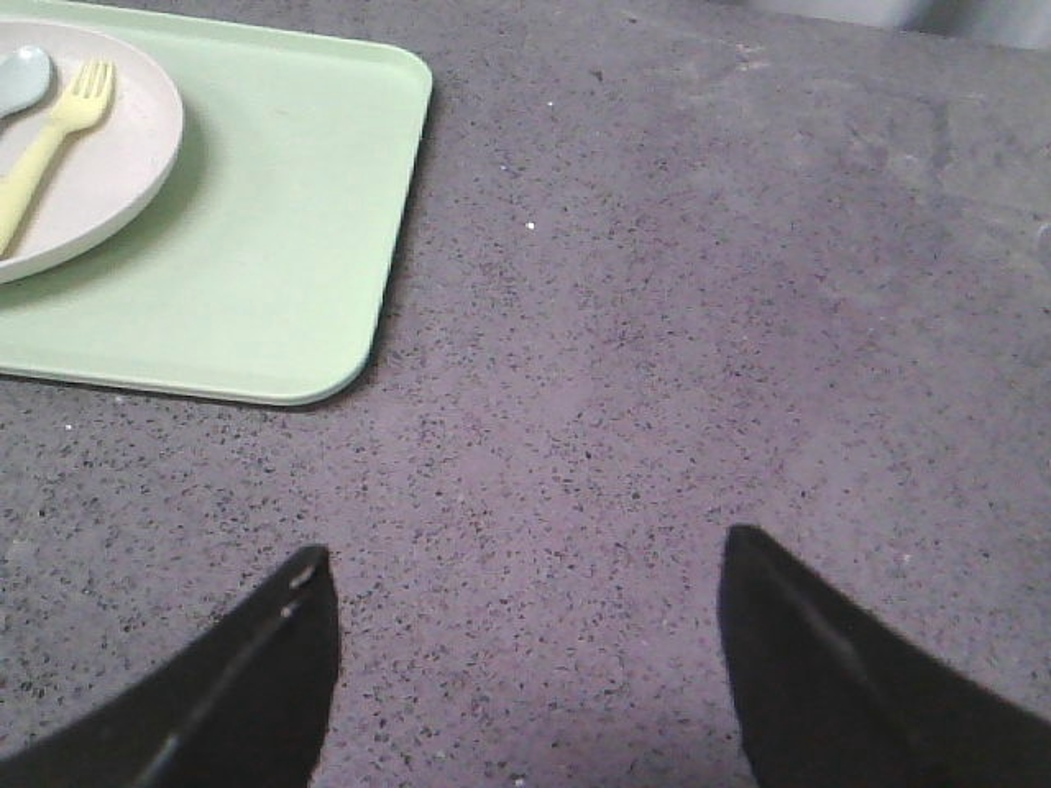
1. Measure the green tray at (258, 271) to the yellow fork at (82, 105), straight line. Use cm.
16.1 centimeters
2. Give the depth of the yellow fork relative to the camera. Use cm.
45.0 centimeters
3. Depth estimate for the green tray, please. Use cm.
39.4 centimeters
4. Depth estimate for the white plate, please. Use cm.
42.4 centimeters
